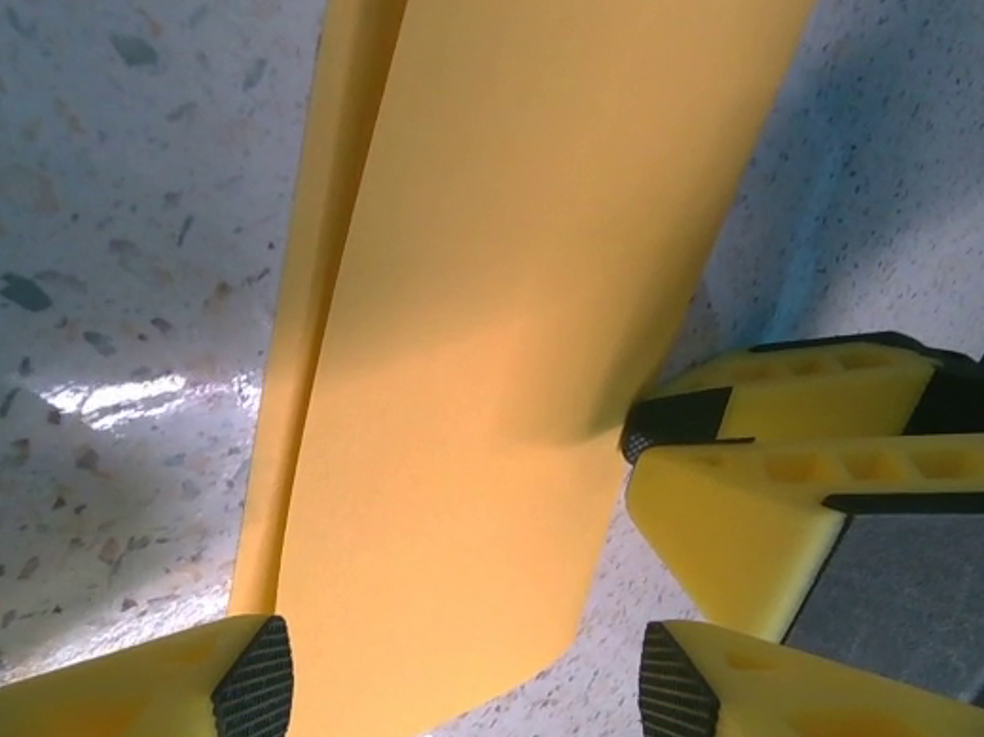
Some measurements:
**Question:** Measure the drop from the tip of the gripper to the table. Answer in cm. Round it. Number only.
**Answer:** 3

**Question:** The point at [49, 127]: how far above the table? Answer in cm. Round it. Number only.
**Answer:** 0

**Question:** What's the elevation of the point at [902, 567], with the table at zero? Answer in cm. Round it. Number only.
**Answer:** 6

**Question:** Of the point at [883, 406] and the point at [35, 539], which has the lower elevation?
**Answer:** point at [35, 539]

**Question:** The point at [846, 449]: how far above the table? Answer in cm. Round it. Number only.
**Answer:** 4

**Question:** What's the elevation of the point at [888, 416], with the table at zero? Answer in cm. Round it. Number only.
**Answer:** 4

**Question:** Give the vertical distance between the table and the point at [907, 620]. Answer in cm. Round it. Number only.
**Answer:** 7

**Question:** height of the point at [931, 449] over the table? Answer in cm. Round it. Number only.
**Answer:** 5

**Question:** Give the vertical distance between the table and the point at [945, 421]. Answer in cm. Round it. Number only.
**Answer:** 5

